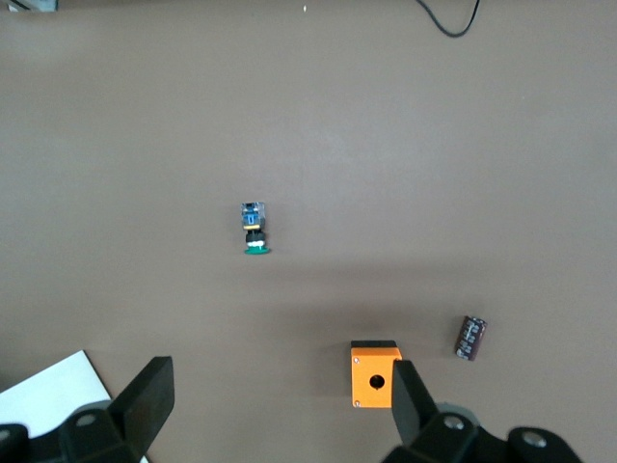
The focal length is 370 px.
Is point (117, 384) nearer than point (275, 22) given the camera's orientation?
No

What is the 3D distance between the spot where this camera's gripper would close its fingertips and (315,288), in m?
0.43

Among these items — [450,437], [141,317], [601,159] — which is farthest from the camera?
[141,317]

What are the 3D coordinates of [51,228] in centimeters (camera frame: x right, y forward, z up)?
(-43.7, 62.3, 0.8)

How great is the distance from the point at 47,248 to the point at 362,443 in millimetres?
620

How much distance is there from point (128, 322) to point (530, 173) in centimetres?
68.5

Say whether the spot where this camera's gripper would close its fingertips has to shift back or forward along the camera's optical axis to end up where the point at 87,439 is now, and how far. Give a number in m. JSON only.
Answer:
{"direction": "back", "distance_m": 0.064}

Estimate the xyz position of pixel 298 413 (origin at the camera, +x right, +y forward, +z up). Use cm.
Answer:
(-2.1, 61.6, -29.9)

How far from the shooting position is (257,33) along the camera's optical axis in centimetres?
56.9

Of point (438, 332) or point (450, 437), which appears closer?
point (450, 437)

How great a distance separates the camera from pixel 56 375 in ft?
1.85

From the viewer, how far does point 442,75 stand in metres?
0.55

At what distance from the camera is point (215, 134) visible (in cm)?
58.7

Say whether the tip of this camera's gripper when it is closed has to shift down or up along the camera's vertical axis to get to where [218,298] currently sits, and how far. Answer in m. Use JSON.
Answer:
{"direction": "down", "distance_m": 0.047}

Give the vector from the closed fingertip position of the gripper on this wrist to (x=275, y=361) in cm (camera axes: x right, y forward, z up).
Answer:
(-4.8, 44.7, -15.1)

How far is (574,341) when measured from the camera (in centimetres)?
56.9

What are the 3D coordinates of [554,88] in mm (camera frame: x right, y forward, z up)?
(357, 541, 212)

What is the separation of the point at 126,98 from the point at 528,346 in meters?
0.75

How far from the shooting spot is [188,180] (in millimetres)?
597

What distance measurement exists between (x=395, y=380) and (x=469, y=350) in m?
0.48

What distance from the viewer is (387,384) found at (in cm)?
53.8

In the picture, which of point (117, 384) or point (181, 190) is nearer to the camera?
point (181, 190)

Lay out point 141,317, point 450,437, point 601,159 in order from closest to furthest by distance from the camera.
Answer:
point 450,437
point 601,159
point 141,317

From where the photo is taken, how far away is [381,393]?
1.772ft

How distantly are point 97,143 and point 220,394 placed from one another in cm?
46.3

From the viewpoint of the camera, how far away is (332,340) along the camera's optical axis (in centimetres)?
60.0

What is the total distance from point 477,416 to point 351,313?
0.859ft
